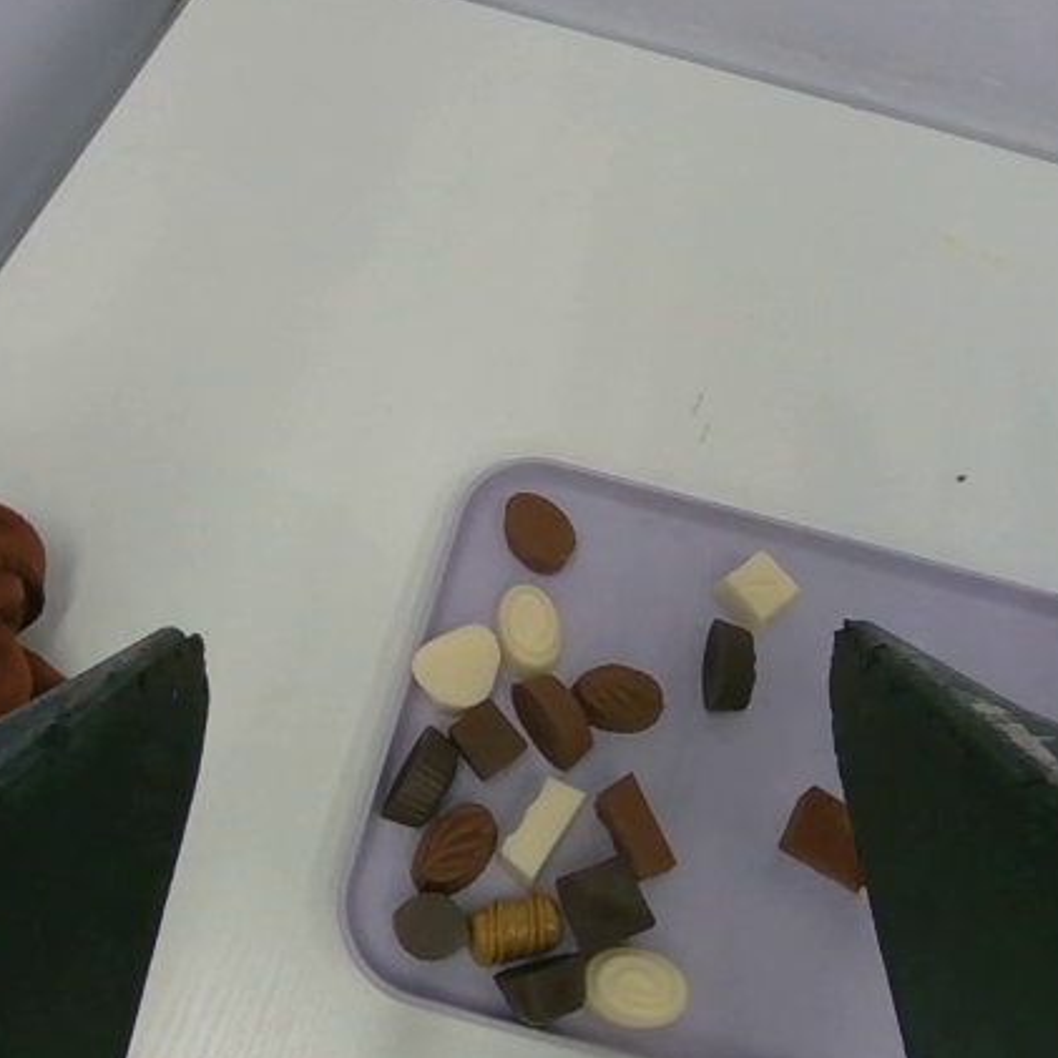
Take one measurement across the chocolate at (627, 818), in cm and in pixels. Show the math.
Real size ≈ 3.3 cm
Edges: (611, 785), (655, 873)
Apparent size = √((655 - 611)² + (873 - 785)²) = 98 px
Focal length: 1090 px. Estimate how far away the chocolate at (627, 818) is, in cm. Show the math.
Depth = focal length × real size / apparent size = 1090 × 3.3 / 98 = 36.7 cm
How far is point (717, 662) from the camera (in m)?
0.423
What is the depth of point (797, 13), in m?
0.616
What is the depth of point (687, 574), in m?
0.457
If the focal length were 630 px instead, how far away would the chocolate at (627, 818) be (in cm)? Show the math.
Depth = focal length × real size / apparent size = 630 × 3.3 / 98 = 21.2 cm
